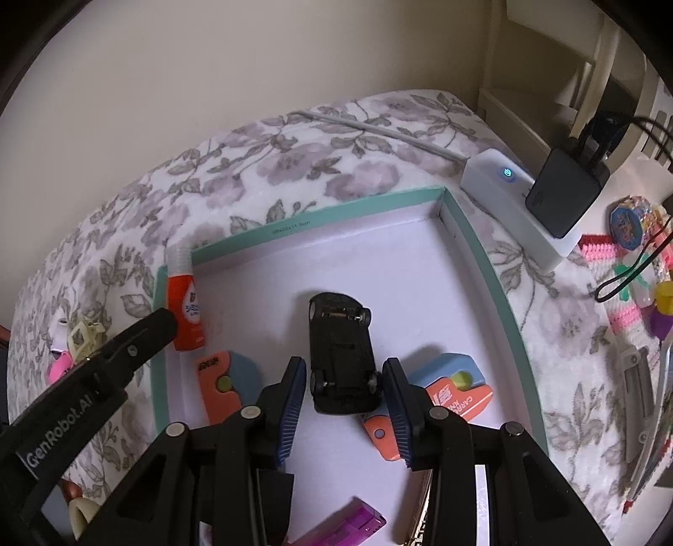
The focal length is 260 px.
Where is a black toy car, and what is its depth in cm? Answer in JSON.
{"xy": [344, 376], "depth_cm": 10.9}
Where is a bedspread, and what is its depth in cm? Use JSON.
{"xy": [272, 169], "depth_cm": 23.0}
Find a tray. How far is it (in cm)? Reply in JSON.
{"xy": [405, 253], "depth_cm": 17.5}
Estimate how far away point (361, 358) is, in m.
0.119
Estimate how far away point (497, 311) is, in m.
0.137
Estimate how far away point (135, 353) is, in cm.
8.6
